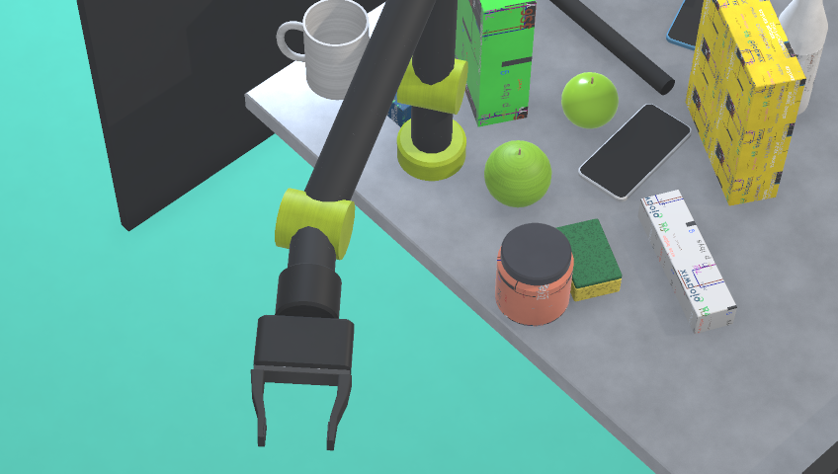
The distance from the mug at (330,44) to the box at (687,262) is 0.5 metres.
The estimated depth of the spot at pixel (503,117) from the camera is 2.4 metres.
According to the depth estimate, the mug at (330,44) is 2.3 metres from the camera.
